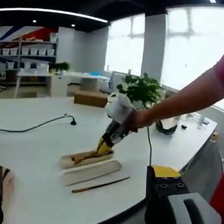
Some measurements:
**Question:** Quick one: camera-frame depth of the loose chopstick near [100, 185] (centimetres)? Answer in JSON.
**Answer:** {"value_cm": 42.6}

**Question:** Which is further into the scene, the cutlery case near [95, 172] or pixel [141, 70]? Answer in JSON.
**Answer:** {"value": "pixel [141, 70]"}

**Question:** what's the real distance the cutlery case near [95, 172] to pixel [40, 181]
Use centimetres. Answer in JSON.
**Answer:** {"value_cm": 20.6}

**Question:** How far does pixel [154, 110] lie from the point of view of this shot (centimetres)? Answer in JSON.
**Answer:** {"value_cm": 40.8}

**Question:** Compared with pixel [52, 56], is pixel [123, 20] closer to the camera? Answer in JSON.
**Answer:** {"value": true}

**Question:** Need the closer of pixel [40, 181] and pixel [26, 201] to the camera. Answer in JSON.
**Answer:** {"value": "pixel [26, 201]"}

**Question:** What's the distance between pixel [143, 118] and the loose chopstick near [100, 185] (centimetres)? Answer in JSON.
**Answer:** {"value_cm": 26.6}

